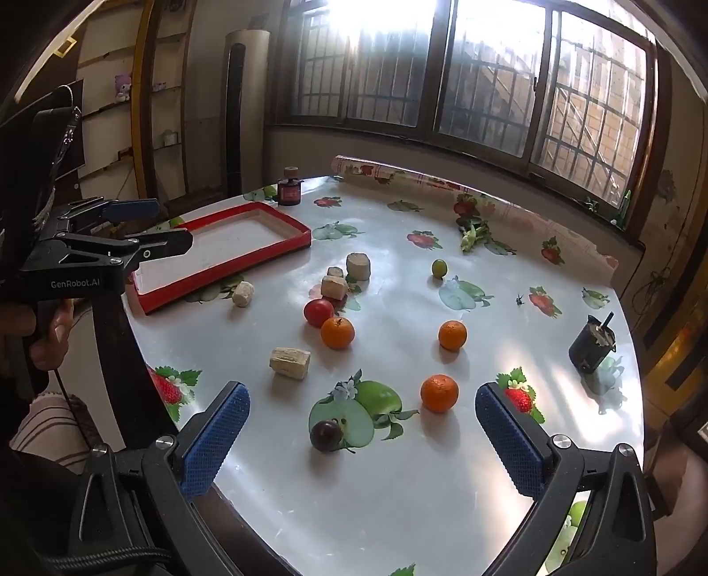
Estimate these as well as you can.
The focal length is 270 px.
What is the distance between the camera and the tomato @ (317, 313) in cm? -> 30.4cm
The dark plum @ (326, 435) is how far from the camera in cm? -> 19.6cm
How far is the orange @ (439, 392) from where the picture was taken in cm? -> 23.2cm
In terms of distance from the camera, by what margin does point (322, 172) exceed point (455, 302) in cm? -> 144.5cm
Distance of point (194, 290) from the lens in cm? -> 33.8cm
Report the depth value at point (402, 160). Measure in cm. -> 144.8cm
